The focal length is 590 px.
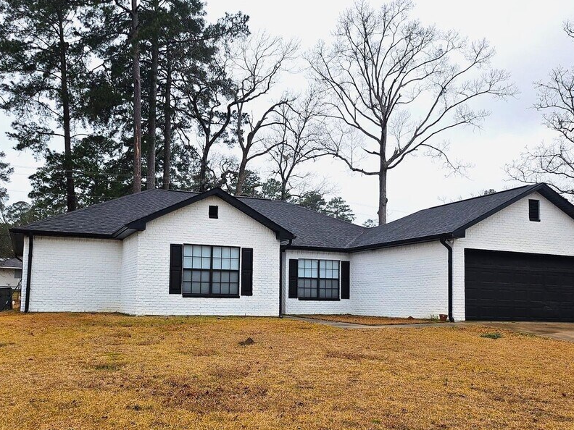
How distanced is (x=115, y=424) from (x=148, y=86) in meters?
30.2

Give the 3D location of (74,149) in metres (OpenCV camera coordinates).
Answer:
(-11.94, -3.68, 33.75)

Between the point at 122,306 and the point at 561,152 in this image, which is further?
the point at 561,152

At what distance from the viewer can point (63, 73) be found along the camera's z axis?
33.9m

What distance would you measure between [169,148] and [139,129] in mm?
4881

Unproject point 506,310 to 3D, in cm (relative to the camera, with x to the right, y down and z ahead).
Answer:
(695, 303, 1857)

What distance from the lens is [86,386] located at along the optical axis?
25.2ft

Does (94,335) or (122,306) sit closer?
(94,335)

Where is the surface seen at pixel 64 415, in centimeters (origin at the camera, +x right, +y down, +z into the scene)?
(-237, 214, 642)

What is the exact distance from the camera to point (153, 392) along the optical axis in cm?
748

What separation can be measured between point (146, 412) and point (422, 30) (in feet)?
109

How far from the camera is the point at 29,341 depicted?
461 inches

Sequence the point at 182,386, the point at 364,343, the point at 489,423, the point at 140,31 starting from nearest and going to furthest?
the point at 489,423
the point at 182,386
the point at 364,343
the point at 140,31

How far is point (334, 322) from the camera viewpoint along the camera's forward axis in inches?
685

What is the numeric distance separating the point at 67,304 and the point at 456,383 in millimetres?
14452

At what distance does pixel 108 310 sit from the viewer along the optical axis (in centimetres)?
1947

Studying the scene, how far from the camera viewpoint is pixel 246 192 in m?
47.7

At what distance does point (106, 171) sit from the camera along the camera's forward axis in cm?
3477

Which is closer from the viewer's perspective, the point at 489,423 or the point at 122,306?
the point at 489,423

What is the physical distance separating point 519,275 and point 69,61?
2708cm

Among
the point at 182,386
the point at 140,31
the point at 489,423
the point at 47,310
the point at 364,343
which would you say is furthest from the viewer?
the point at 140,31

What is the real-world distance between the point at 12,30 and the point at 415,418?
33.6 m

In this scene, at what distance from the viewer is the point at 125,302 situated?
1896 centimetres
